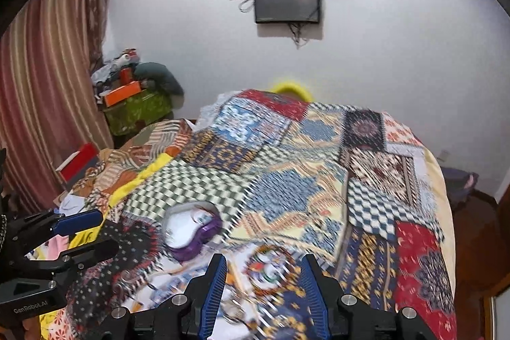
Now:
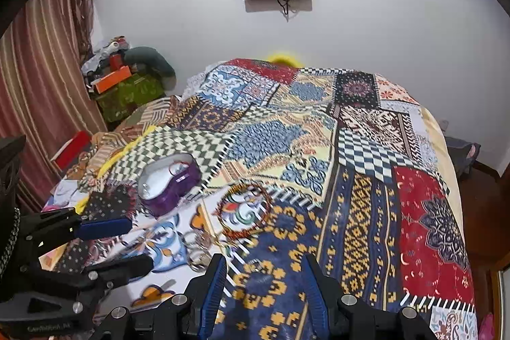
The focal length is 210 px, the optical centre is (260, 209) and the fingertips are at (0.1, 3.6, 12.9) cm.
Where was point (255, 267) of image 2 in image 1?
[282, 322]
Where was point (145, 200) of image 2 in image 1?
[172, 248]
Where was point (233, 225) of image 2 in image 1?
[260, 283]
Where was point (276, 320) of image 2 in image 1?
out of view
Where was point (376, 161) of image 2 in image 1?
[381, 218]
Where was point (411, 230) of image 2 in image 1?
[406, 284]
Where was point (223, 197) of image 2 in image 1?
[250, 257]
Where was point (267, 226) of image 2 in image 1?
[289, 284]
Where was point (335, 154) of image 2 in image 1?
[346, 212]
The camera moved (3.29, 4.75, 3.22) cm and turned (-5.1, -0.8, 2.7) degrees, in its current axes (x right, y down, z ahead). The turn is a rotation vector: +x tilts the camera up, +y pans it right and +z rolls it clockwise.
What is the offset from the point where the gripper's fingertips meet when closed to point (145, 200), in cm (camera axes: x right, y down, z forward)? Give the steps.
Same point in image 1: (172, 248)
Lens distortion: too large to triangulate
Depth ≈ 24.7 cm
Right of the camera ≈ -15.2 cm
Down from the camera ≈ -1.1 cm
From the fingertips = (right, down, depth) − fingertips = (-15.2, -1.1, 24.7) − (0.1, 3.6, 12.9) = (-15.3, -4.7, 11.8) cm
Between the fingers? no
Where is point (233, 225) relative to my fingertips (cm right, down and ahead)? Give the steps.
Same point in image 1: (260, 283)
Lens distortion: too large to triangulate
Depth ≈ 20.0 cm
Right of the camera = (x − centre x) × depth / focal length = (233 − 260) × 20.0 / 210 = -2.6 cm
Down from the camera = (y − centre y) × depth / focal length = (225 − 209) × 20.0 / 210 = 1.5 cm
From the fingertips = (right, down, depth) − fingertips = (-2.6, 1.5, 20.0) − (0.1, 3.6, 12.9) = (-2.7, -2.1, 7.1) cm
Between the fingers? no
